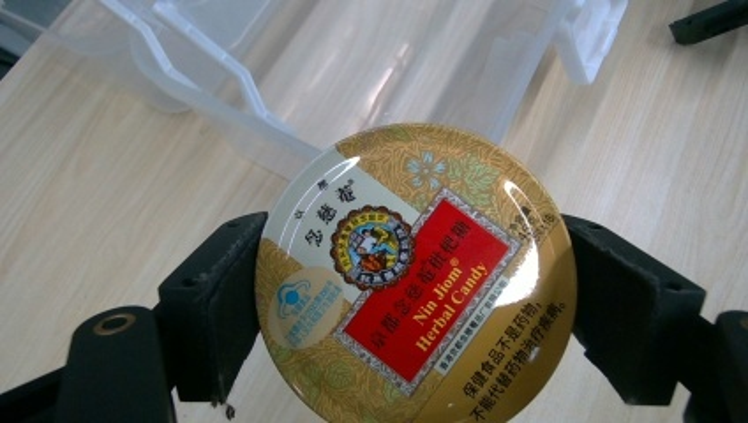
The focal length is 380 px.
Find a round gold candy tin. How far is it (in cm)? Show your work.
Location: (417, 277)
Endpoints: (258, 274), (574, 274)
Span in the image = 574 − 258 = 316 px
Actual span ≈ 6.7 cm
Depth = focal length × actual span / span in the image = 380 × 6.7 / 316 = 8.1 cm
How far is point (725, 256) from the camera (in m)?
0.24
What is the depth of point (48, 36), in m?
0.32
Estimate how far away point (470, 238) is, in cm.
8.0
